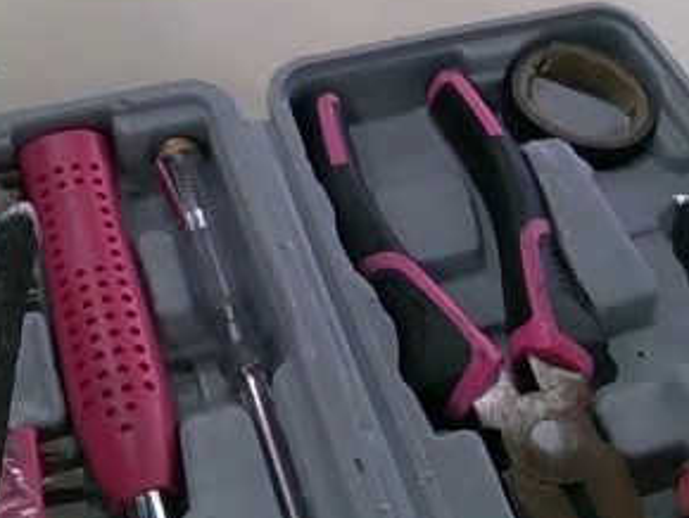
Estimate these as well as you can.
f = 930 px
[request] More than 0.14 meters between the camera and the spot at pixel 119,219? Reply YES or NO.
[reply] YES.
